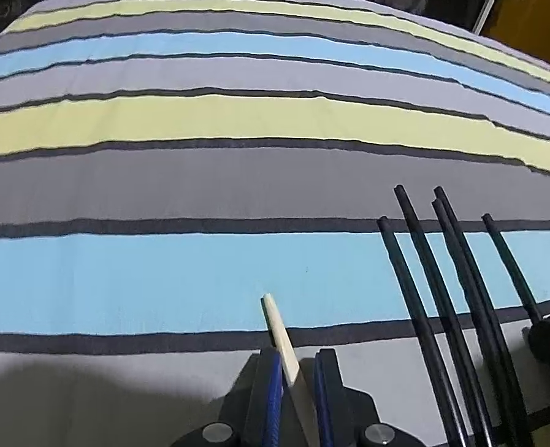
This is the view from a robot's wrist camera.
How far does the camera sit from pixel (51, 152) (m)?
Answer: 0.174 m.
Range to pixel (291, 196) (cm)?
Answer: 17.3 cm.
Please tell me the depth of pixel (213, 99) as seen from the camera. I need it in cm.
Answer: 21.5 cm.
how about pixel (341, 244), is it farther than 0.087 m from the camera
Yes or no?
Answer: Yes.
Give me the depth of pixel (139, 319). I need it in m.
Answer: 0.127 m.
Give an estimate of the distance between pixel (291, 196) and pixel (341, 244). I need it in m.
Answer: 0.033 m.
